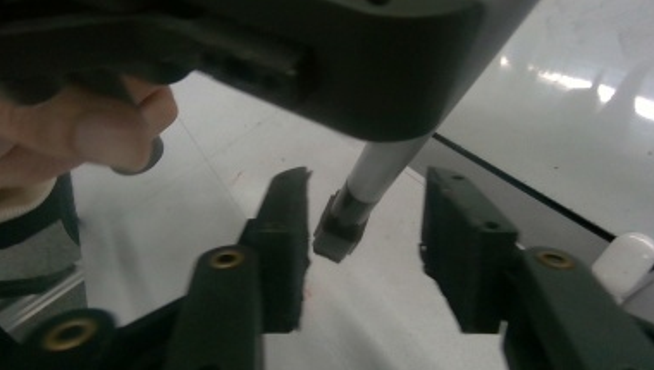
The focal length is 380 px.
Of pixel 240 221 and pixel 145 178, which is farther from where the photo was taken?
pixel 145 178

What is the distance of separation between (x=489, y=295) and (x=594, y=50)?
0.405ft

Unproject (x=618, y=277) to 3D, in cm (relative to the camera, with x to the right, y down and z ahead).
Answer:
(9.9, 3.1, 12.5)

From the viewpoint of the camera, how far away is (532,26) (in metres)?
0.16

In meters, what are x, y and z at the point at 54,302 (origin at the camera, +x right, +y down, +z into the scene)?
(-0.830, 0.356, 1.152)

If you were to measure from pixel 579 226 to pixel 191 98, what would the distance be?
330 millimetres

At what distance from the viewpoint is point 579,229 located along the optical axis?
143mm

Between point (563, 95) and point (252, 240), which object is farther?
point (563, 95)

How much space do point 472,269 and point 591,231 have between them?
9.7cm

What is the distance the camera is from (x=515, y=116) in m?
0.16

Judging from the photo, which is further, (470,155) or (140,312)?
(140,312)

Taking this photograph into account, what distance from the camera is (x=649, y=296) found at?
5.66 inches

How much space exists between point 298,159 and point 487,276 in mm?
197

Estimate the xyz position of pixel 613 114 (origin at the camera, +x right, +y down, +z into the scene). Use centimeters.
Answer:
(10.6, -2.6, 13.6)

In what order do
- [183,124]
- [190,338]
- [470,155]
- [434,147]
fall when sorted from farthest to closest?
[183,124], [434,147], [470,155], [190,338]

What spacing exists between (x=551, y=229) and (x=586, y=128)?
5.3 centimetres

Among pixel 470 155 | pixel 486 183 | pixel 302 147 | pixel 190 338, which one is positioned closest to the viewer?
pixel 190 338

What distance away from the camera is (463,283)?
0.08m

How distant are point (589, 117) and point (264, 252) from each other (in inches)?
5.43

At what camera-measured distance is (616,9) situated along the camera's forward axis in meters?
0.14

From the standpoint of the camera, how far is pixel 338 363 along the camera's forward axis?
166mm

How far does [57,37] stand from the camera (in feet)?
0.24

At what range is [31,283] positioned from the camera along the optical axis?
118.3 cm
